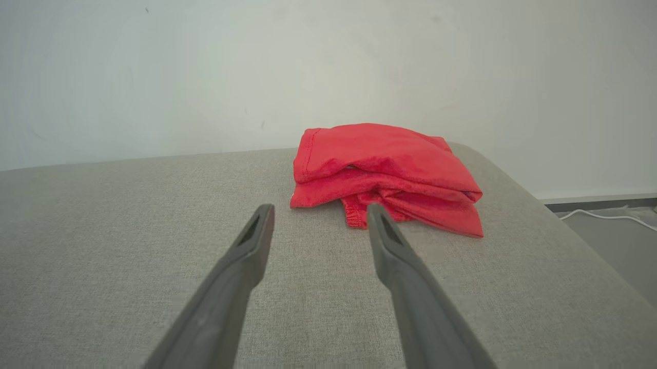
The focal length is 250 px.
Distance from the surface at <478, 263> to the garment at <385, 169>, in cm?

About 13.1 cm

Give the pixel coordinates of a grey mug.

Can't see any grey mug

Would you say the surface at <60, 325> or the surface at <219, 62> is farther from the camera?

The surface at <219, 62>

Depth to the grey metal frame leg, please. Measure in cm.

No grey metal frame leg visible

Seen from the camera, which is farther off, the surface at <607, 92> or the surface at <532, 291>?

The surface at <607, 92>

